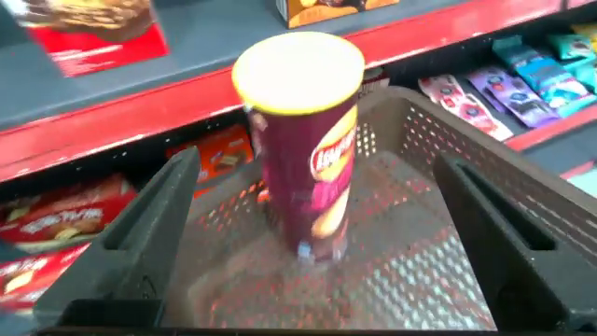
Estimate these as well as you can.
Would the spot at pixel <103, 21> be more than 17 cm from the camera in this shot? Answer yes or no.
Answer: yes
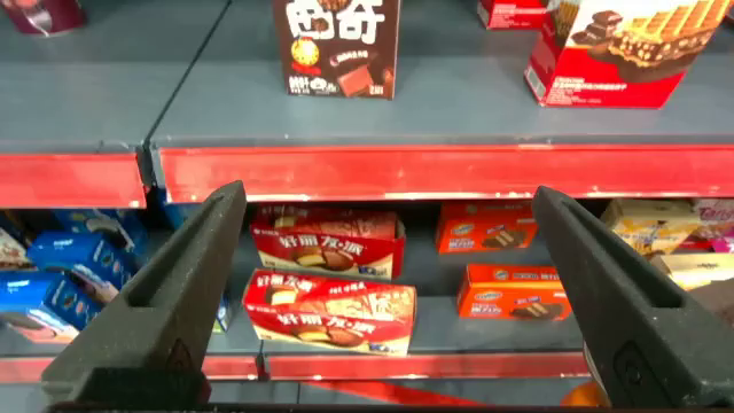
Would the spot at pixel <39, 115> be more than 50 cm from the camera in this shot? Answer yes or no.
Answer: no
